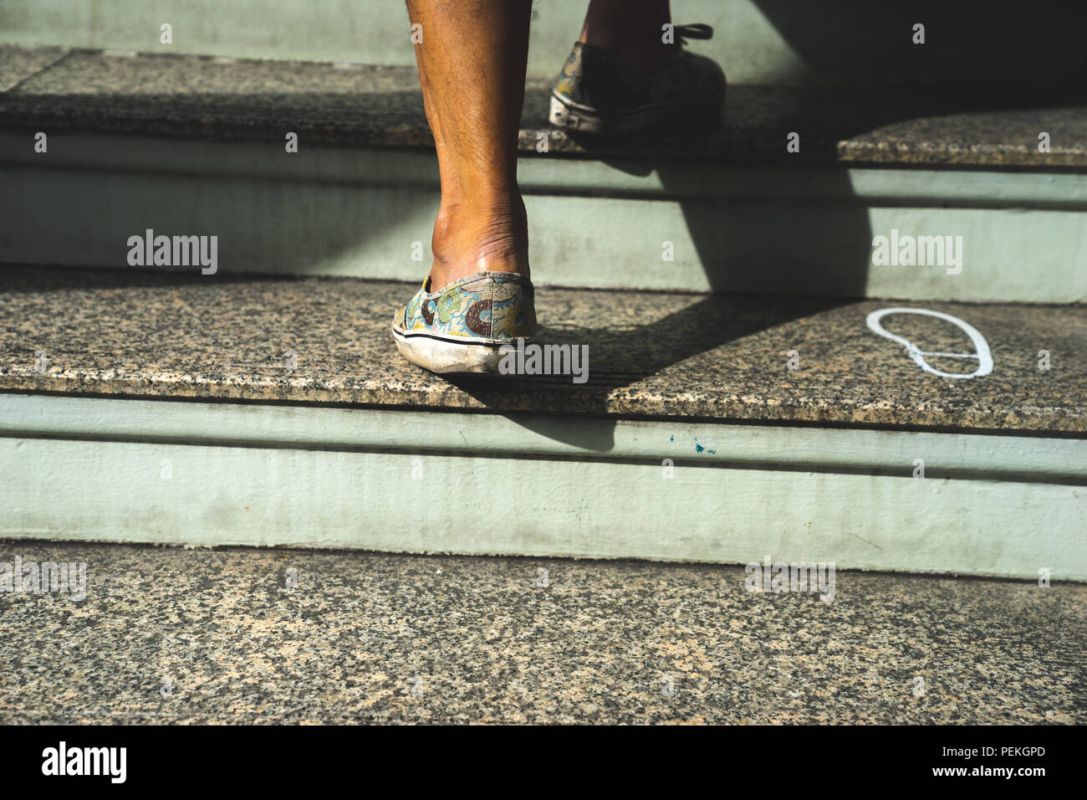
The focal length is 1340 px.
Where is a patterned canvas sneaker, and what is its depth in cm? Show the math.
Location: (636, 90)
Edge pixels: (551, 100), (723, 82)
Size in the image = √((723 − 551)² + (100 − 82)²) = 173 px
Actual size ≈ 14.0 cm
Depth = focal length × actual size / size in the image = 1340 × 14.0 / 173 = 108.4 cm
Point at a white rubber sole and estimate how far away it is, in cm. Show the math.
Location: (631, 116)
Edge pixels: (551, 119), (721, 110)
Size in the image = √((721 − 551)² + (119 − 110)²) = 170 px
Actual size ≈ 13.8 cm
Depth = focal length × actual size / size in the image = 1340 × 13.8 / 170 = 108.8 cm
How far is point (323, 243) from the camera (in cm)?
112.2
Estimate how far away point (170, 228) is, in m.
1.114
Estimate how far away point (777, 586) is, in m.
0.949
